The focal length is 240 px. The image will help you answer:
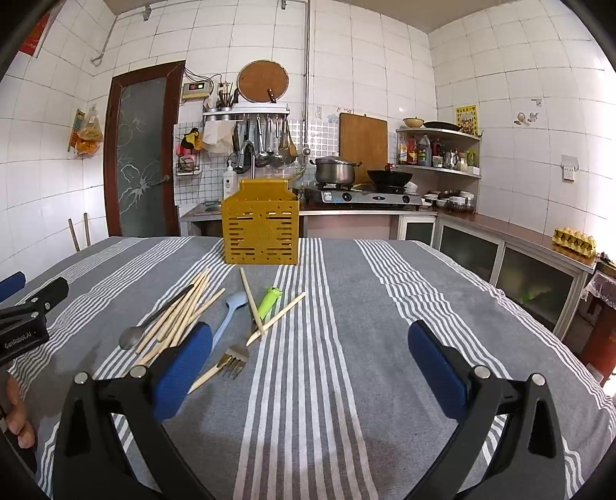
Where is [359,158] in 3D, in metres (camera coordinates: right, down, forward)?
(0.396, -0.739, 1.725)

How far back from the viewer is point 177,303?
301 mm

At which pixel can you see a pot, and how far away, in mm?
(334, 171), 1332 mm

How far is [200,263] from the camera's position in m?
0.456

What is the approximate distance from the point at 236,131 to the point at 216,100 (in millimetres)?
287

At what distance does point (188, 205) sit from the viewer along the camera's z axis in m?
1.517

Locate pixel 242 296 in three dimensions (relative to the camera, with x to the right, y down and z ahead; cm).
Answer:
(-9.5, 6.3, 32.8)

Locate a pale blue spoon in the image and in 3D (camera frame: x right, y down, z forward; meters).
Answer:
(231,313), at (-0.101, 0.079, 0.291)

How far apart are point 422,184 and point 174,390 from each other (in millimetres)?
2322

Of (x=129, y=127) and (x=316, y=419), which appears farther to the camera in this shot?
(x=129, y=127)

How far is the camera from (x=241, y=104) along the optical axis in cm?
135.9

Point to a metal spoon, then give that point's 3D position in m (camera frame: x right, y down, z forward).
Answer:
[133, 337], at (-0.212, 0.102, 0.214)

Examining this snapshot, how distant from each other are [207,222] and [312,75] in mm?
1353

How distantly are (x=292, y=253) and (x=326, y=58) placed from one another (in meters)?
1.825

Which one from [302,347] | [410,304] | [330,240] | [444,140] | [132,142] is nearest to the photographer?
[302,347]

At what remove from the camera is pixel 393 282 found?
1.277ft

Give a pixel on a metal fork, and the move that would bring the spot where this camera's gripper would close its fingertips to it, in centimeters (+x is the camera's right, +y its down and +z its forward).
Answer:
[233, 360], offset (-7.8, 7.3, 8.6)

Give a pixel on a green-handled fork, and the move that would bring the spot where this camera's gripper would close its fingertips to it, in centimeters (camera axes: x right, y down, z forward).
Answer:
(270, 301), offset (-5.4, 3.0, 18.8)

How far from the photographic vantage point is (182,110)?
50.54 inches

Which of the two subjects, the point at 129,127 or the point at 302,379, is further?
the point at 129,127

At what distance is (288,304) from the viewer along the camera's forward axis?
31.6 centimetres

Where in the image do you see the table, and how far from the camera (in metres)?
[384,308], 0.310 metres

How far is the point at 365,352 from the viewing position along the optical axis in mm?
232
